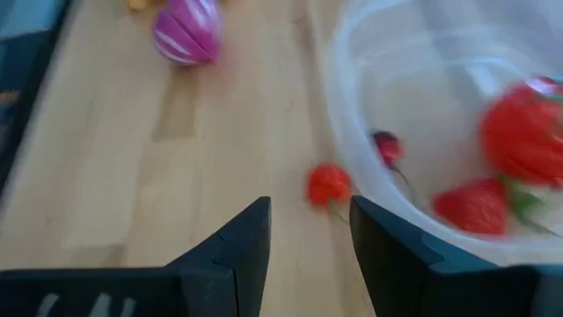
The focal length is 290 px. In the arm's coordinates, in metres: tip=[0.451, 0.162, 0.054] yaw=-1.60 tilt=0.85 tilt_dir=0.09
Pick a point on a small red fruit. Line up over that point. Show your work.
Small red fruit: pixel (328, 184)
Spot straight below the gripper: (319, 241)
Gap right in the picture ≈ 0.007 m
Gap up in the picture ≈ 0.028 m
Picture right, in the arm's axes = (cos(yaw), sin(yaw)) = (cos(-1.60), sin(-1.60)) = (-0.029, -1.000)
Picture up, in the arm's axes = (-sin(yaw), cos(yaw)) = (1.000, -0.029)
Move = gap right × picture right + gap up × picture up = 0.007 × (-0.029, -1.000) + 0.028 × (1.000, -0.029) = (0.028, -0.008) m
New position = tip + move = (0.451, 0.162) + (0.028, -0.008) = (0.479, 0.154) m
Distance to move = √(0.028² + (-0.008)²) = 0.029 m
Lined up to begin with (within 0.02 m)? 0.029 ≥ 0.02, so no
